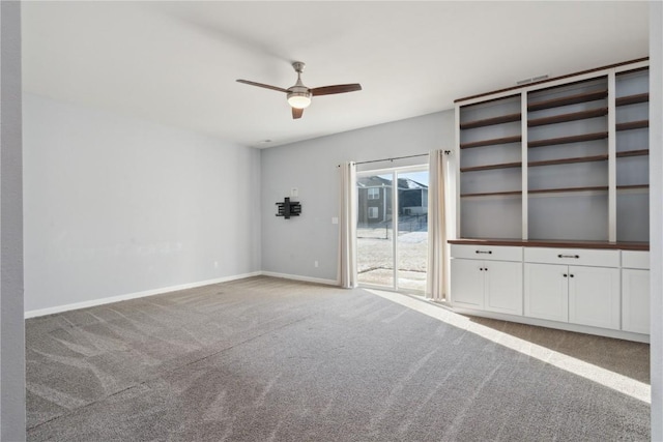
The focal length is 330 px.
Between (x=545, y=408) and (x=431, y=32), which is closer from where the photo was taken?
(x=545, y=408)

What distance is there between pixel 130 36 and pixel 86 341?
303 cm

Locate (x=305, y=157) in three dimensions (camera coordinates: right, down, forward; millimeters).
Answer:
(-544, -1302, 6852)

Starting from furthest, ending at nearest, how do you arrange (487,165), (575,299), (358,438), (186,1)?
(487,165), (575,299), (186,1), (358,438)

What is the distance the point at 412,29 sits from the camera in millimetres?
2926

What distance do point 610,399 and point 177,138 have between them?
21.4ft

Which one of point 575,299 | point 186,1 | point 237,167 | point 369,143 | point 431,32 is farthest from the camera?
point 237,167

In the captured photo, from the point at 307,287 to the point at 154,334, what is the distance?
2.90 meters

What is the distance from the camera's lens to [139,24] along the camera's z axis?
111 inches

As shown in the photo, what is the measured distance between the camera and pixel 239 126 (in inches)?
229

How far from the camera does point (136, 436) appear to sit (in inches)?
76.4

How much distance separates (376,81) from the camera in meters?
3.98

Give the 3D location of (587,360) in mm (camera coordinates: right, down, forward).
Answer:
(2249, 1227, 2918)

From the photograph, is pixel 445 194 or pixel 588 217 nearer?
pixel 588 217

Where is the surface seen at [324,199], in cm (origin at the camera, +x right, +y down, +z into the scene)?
(-13, -43, 657)

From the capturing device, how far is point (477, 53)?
3332mm

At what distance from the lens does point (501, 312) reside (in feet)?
13.2

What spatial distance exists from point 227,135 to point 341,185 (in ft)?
7.90

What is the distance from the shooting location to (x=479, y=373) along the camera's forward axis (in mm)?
2691

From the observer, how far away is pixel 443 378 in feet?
8.56

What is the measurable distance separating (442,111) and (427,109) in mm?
269

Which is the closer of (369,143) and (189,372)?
(189,372)

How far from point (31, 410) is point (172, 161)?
4418mm
